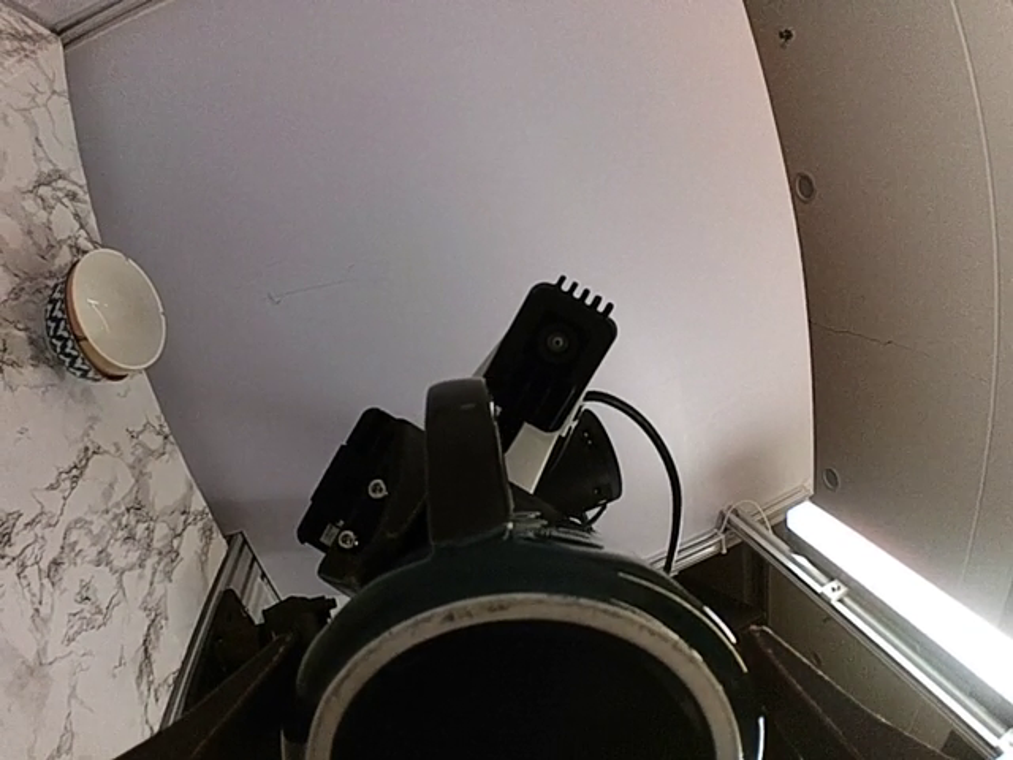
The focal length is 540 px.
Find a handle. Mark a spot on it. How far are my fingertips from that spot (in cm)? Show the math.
Where the fingertips would meet: at (521, 668), depth ≈ 9.3 cm
Handle: at (466, 474), depth ≈ 9.1 cm
Forward = object depth - fingertip depth = 9.1 - 9.3 = -0.2 cm
Right of the fingertips ≈ -1.0 cm
Down from the fingertips ≈ -3.9 cm
Total distance = sqrt(forward^2 + right^2 + down^2) = sqrt((-0.2)^2 + (-1.0)^2 + (-3.9)^2) = 4.0 cm
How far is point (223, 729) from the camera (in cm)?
5.9
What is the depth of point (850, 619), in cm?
54.5
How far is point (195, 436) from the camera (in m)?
0.598
